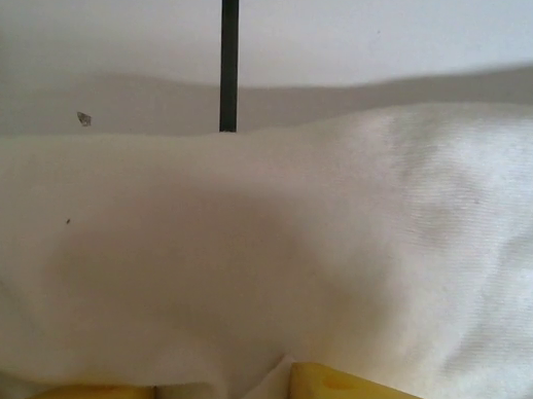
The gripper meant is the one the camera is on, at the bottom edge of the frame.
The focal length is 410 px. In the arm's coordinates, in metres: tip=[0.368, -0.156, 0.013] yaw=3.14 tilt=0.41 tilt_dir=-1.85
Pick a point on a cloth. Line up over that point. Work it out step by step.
Cloth: at (369, 244)
Spot straight below the gripper: (222, 381)
Gap right in the picture ≈ 0.034 m
Gap up in the picture ≈ 0.032 m
Picture right, in the arm's axes = (cos(yaw), sin(yaw)) = (cos(3.14), sin(3.14)) = (-1.000, 0.002)
Picture up, in the arm's axes = (-sin(yaw), cos(yaw)) = (-0.002, -1.000)
Move = gap right × picture right + gap up × picture up = 0.034 × (-1.000, 0.002) + 0.032 × (-0.002, -1.000) = (-0.034, -0.032) m
New position = tip + move = (0.368, -0.156) + (-0.034, -0.032) = (0.334, -0.188) m
Distance to move = √((-0.034)² + (-0.032)²) = 0.047 m
Lined up already (within 0.02 m)? 0.047 ≥ 0.02, so no
